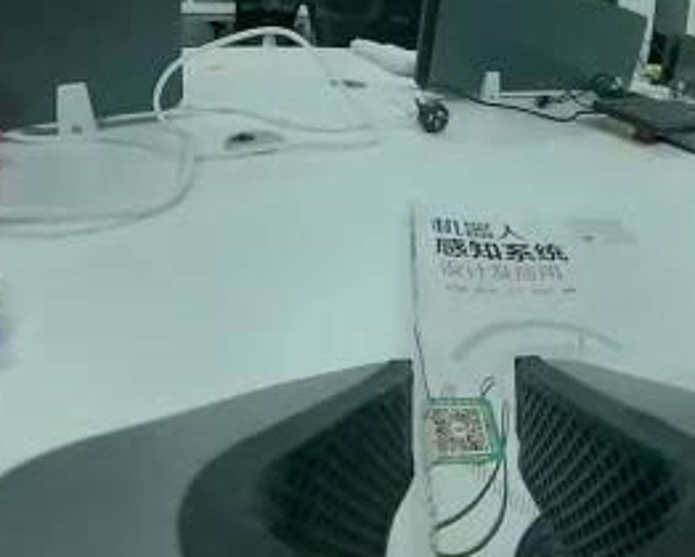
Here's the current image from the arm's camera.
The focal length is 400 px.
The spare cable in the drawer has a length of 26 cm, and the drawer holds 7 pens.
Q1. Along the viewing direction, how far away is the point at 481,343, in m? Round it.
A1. Its depth is about 0.20 m.

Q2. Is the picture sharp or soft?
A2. The picture is rather soft, with fine details blurred.

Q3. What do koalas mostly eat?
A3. Koalas mostly eat eucalyptus leaves.

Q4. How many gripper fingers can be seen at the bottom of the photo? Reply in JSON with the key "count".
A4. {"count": 2}

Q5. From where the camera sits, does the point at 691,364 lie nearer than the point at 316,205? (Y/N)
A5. Y.

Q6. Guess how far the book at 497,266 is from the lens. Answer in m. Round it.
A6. Close to 0.25 m.

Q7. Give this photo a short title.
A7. Gripper above a white desk

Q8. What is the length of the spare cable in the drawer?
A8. The spare cable is 26 cm long.

